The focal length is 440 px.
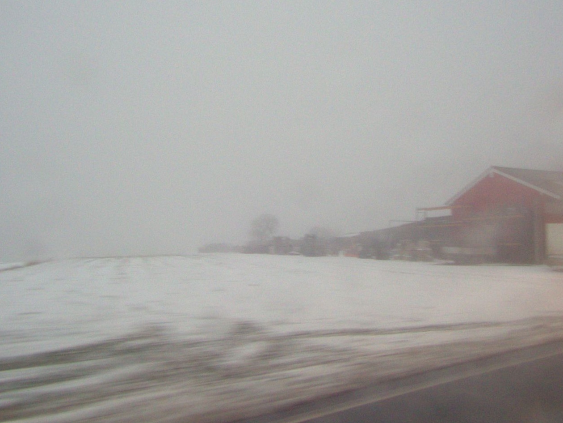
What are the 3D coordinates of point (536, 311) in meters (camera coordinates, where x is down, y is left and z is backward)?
(1.92, -5.06, -8.87)

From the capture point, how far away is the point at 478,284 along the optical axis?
1529 cm

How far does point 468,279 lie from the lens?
56.9ft

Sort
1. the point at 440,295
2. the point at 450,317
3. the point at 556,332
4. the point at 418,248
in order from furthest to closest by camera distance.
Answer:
the point at 418,248, the point at 440,295, the point at 450,317, the point at 556,332

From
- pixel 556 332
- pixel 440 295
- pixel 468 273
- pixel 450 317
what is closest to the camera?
pixel 556 332

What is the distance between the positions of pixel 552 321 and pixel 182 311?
7.43m

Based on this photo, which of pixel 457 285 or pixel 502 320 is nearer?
pixel 502 320

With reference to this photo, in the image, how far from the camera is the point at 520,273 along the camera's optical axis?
67.0 ft

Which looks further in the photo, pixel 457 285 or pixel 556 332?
pixel 457 285

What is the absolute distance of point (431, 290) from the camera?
13.0 m

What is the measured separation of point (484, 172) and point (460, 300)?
28.3 metres

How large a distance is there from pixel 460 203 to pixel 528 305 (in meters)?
30.2

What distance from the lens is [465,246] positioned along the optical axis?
31096mm

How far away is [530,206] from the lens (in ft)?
105

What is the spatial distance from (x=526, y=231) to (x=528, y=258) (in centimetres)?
205

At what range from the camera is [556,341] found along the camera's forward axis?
7.09 metres

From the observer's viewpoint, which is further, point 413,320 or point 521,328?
point 413,320

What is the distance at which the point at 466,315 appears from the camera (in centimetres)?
864

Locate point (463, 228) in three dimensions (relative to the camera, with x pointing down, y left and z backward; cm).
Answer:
(143, -1538, -3799)

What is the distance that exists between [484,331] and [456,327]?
1.82 ft

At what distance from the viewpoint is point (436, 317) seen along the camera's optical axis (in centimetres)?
881

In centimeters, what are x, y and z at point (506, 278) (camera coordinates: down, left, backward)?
(263, -914, -1821)

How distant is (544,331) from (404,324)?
7.31 ft
